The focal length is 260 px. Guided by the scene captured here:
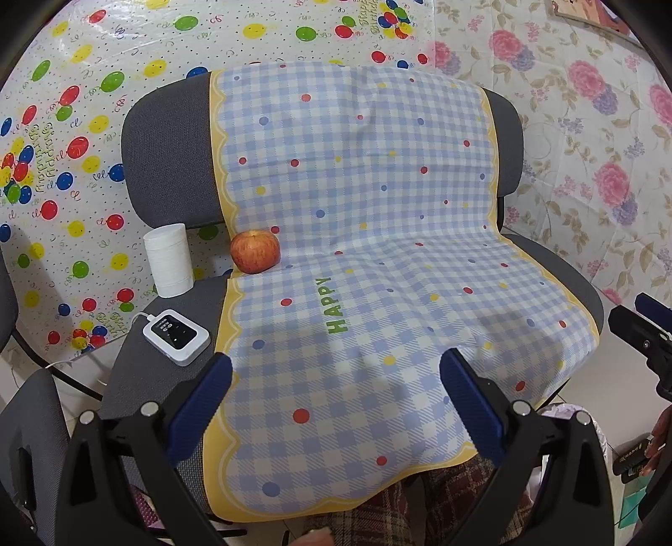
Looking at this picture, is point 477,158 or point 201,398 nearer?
point 201,398

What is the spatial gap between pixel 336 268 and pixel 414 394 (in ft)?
0.756

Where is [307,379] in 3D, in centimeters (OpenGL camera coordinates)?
(-2.8, -9.8, -24.9)

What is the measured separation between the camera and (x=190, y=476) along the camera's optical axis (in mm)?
155

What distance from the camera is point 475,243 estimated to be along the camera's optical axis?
1.584 ft

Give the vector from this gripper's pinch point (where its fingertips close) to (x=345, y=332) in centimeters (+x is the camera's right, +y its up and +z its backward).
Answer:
(1.2, -2.2, -16.5)

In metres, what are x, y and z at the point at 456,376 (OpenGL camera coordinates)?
(0.049, -0.038, -0.092)

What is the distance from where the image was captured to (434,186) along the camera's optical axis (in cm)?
46.8

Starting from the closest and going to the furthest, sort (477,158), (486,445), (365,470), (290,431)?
(486,445)
(365,470)
(290,431)
(477,158)

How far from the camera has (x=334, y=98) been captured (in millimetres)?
345

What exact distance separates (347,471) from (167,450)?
17.7 cm

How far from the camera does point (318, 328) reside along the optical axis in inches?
11.94

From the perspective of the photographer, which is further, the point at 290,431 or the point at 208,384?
the point at 290,431

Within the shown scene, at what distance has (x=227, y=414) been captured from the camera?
214 mm

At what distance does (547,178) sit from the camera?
1.576 feet

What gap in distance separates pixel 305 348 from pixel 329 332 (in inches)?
1.37

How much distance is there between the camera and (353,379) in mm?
245

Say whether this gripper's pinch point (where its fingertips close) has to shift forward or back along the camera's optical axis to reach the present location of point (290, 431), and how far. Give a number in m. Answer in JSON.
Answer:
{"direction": "forward", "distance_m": 0.074}

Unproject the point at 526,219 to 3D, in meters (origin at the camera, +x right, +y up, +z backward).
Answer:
(0.557, 0.187, -0.590)

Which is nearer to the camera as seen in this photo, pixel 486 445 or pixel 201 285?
pixel 486 445

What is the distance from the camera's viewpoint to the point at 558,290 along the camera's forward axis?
342mm

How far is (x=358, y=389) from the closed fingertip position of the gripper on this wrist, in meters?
0.127

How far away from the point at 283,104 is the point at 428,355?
411 mm

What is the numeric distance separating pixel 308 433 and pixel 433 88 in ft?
1.968

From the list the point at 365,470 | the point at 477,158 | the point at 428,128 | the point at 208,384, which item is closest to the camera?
the point at 208,384

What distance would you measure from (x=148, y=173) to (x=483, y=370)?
1.815ft

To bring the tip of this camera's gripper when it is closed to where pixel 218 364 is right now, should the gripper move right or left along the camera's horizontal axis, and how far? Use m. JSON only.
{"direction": "left", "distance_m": 0.048}
